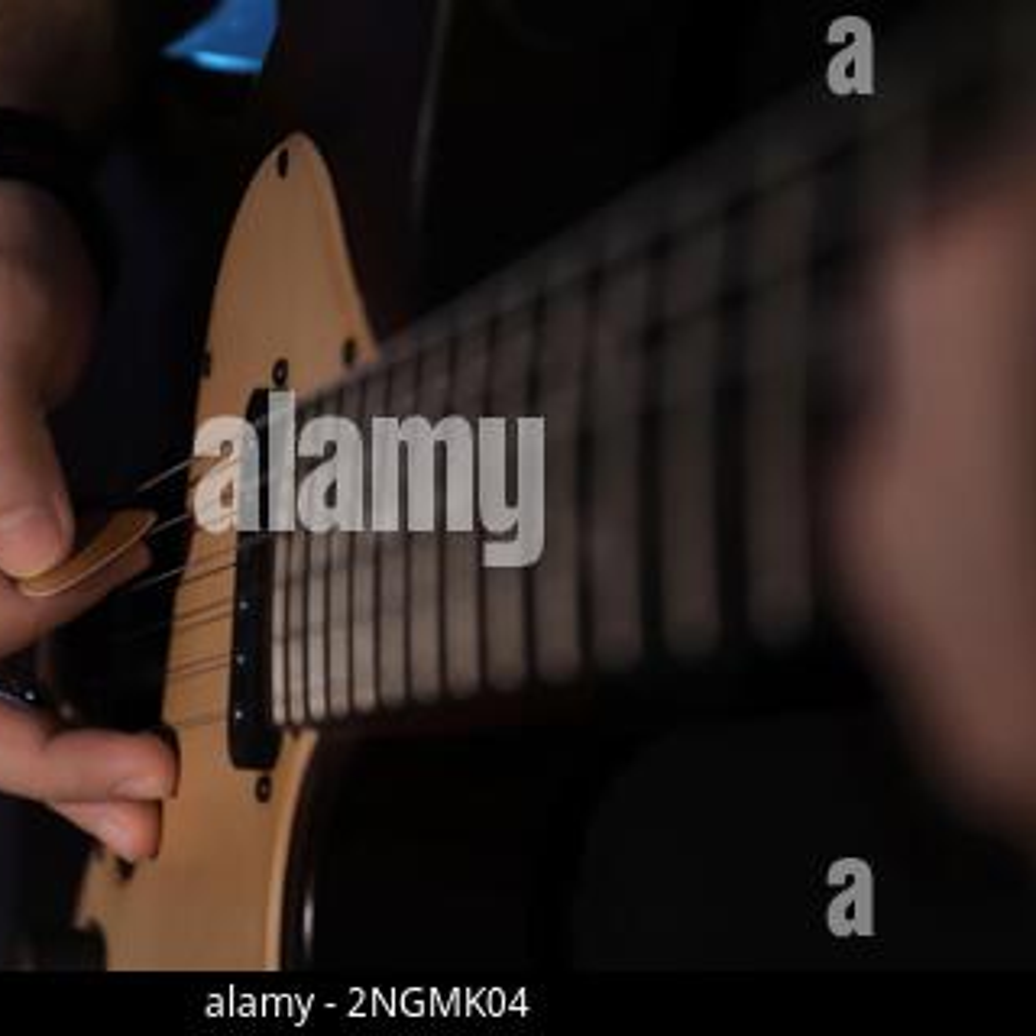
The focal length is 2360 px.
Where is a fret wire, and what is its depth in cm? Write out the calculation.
Location: (341, 587)
Edge pixels: (338, 717), (351, 386)
Size in pixels = sqrt((351 - 338)**2 + (717 - 386)**2) = 331 px
Real size ~ 5.2 cm
Distance = focal length * real size / size in pixels = 2360 * 5.2 / 331 = 37.1 cm
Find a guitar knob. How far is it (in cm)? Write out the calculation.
Location: (63, 950)
Edge pixels: (17, 953), (105, 950)
Size in pixels = sqrt((105 - 17)**2 + (953 - 950)**2) = 88 px
Real size ~ 1.9 cm
Distance = focal length * real size / size in pixels = 2360 * 1.9 / 88 = 51.0 cm
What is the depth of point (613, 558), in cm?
31.1
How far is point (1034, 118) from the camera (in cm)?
26.5
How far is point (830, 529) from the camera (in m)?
0.285
